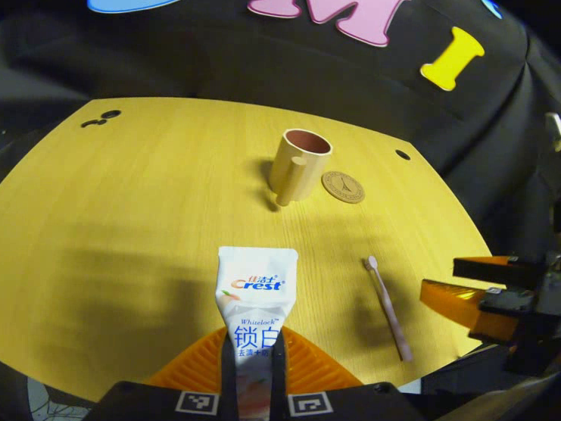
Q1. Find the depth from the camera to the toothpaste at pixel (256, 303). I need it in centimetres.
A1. 11.6 centimetres

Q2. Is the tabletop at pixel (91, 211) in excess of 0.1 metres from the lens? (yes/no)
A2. Yes

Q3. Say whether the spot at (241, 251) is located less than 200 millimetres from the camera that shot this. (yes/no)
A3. Yes

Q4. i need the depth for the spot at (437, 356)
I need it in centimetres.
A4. 24.6 centimetres

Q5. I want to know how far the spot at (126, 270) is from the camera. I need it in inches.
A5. 9.2 inches

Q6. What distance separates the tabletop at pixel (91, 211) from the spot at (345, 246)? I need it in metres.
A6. 0.382 metres

